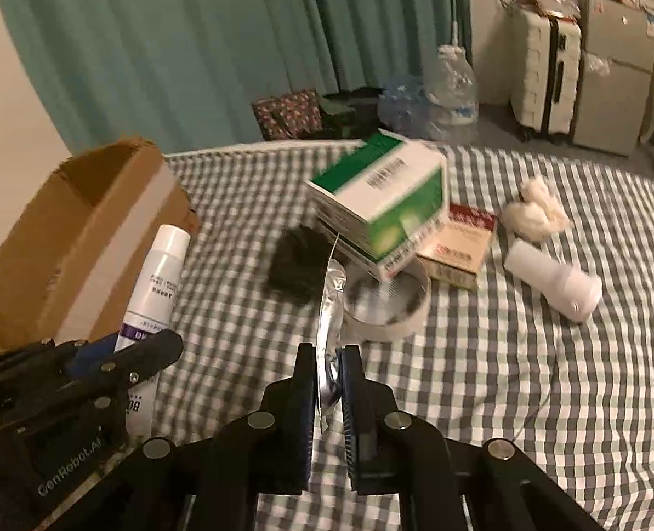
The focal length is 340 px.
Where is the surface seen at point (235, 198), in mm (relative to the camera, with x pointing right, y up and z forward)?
(-122, 90, 436)

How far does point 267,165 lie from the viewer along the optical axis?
1.481 feet

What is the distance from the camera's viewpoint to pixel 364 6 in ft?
4.78

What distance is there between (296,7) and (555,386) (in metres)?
2.00

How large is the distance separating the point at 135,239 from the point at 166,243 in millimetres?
158

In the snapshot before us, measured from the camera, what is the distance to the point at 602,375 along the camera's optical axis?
0.20 metres

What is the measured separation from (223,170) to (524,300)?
1.390 feet

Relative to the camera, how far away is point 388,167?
24.6 centimetres

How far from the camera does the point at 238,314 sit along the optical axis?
0.33m

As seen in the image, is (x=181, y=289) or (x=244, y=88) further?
(x=244, y=88)

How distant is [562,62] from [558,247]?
132.1 centimetres

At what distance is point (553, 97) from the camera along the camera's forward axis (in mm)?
1119

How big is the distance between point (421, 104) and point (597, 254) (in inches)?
51.27

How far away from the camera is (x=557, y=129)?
123.1 centimetres

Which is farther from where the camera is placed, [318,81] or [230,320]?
[318,81]

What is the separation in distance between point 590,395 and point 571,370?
0.03 m

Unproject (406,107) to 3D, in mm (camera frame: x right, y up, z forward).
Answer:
(358, 714, 1377)

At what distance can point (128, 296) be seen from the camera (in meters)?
0.29

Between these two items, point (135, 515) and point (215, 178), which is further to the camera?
point (215, 178)

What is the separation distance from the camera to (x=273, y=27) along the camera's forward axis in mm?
1362

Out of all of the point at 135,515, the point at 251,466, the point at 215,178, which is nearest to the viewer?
the point at 135,515

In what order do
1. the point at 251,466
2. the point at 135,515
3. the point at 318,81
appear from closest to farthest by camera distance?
the point at 135,515
the point at 251,466
the point at 318,81

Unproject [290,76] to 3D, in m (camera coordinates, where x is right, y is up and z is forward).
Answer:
(-0.195, 1.014, 1.612)
